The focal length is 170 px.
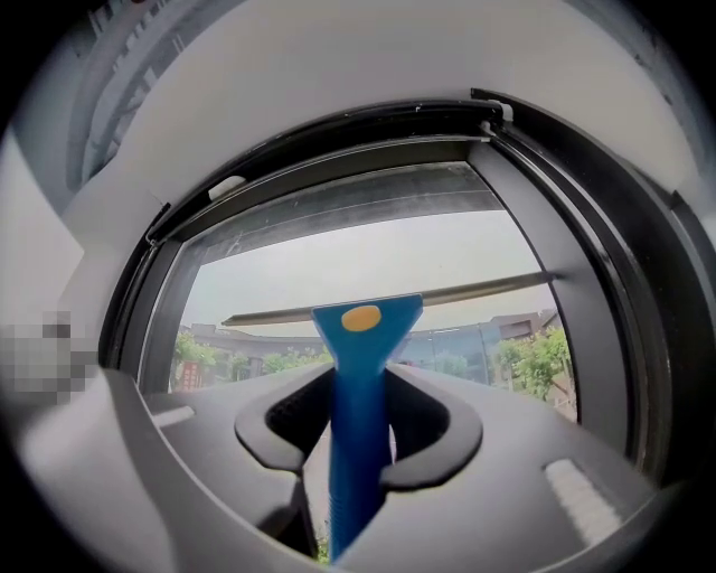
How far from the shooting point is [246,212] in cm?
31.1

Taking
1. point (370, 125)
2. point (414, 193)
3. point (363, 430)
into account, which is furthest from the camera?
point (414, 193)

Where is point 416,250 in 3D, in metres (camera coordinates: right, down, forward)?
(0.060, -0.036, 0.178)

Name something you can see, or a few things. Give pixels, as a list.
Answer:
- blade [470,293]

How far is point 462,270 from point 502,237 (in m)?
0.071

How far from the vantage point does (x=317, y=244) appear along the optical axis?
0.729 feet

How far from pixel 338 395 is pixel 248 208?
1.279 ft

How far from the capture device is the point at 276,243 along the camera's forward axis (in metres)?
0.245

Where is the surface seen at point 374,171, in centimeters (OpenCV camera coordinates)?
(2.1, -19.0, 25.8)

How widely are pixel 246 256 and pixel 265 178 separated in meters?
0.134

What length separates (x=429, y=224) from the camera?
0.630ft

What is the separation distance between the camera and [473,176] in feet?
0.686

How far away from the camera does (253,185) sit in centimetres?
20.3

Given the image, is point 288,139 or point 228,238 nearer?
point 288,139

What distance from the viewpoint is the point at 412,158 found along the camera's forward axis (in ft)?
0.763

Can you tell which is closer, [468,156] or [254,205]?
[468,156]

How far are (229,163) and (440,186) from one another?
322 mm

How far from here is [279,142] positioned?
171 millimetres
